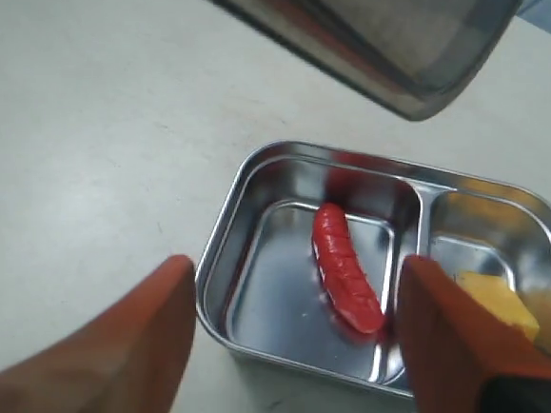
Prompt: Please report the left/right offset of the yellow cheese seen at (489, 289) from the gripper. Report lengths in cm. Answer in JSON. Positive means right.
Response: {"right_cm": 12.6}

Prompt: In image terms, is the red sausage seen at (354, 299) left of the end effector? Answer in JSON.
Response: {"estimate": false}

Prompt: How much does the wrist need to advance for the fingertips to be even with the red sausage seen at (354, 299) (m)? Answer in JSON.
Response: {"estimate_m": 0.163}

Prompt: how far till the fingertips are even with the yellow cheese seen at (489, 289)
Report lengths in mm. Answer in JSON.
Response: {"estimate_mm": 166}

